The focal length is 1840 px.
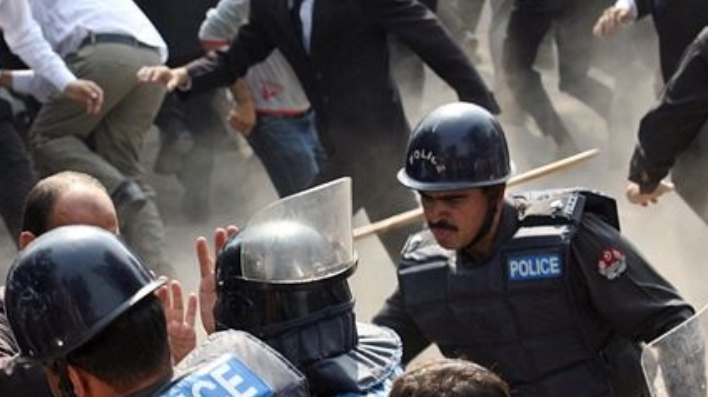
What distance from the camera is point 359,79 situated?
24.9 ft

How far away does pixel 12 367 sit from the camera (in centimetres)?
407

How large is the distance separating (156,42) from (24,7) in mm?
697

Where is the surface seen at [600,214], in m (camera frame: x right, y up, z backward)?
(0.63, -0.04, -4.74)

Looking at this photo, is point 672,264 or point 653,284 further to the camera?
point 672,264

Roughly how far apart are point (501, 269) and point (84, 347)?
160cm

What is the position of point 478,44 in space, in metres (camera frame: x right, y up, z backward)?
(0.78, 0.97, -11.64)

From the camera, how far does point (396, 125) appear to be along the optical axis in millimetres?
7663

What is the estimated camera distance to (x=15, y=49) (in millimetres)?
7999

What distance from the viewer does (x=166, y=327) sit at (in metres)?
3.40

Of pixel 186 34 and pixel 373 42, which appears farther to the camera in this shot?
pixel 186 34

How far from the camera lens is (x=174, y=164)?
9926 millimetres

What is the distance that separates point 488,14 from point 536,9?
111 inches

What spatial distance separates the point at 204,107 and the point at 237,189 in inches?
21.6

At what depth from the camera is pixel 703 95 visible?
6415mm

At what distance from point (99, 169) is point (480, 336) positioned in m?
3.84

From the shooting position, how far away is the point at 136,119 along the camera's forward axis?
846 cm

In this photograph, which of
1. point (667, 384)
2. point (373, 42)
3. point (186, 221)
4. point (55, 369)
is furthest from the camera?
point (186, 221)

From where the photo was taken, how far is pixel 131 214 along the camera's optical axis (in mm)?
8198

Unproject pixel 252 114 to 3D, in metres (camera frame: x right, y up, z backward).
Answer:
(-0.44, 0.37, -8.04)

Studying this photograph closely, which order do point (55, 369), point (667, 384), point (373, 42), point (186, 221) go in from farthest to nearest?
point (186, 221), point (373, 42), point (667, 384), point (55, 369)

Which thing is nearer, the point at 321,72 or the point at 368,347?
the point at 368,347

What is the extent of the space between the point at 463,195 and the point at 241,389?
1442 millimetres
